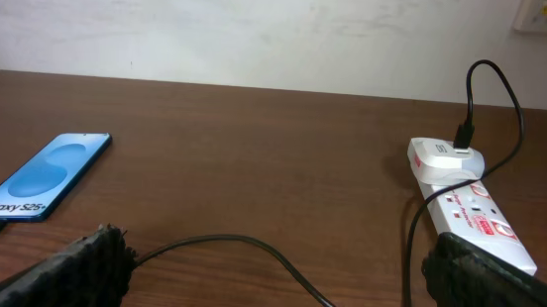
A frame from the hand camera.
Measured along the approach axis, the fingertips are short of the phone @ (25, 198) by 19 centimeters.
Horizontally, the white adapter @ (466, 213) is offset from the gripper to the right.
The arm's lateral step to align the jaws with the phone @ (25, 198) is 27 centimeters left.
Moving straight along its axis, the tool tip reaches the level of the white adapter @ (466, 213) after 18 centimeters.
